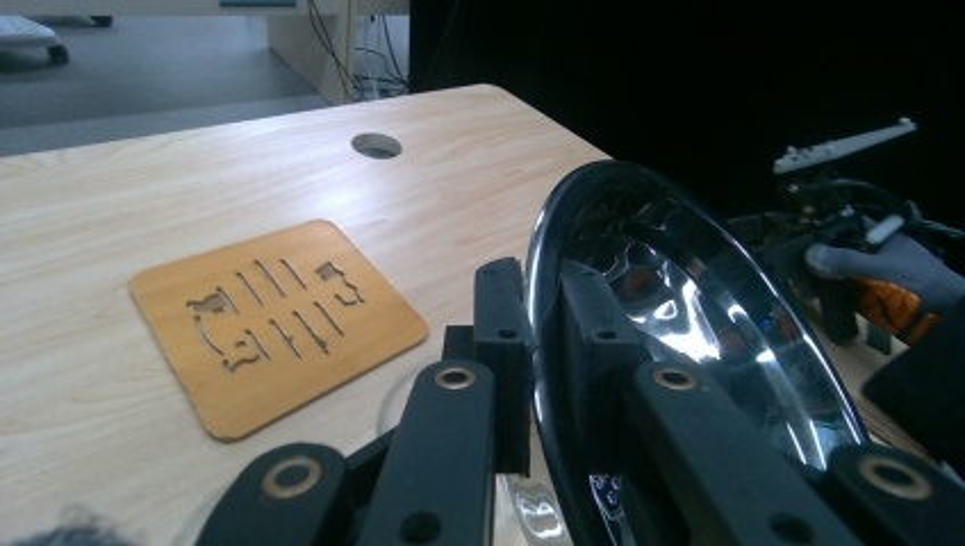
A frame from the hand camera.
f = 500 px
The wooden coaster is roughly 139 mm across.
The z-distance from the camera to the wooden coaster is 311 mm.
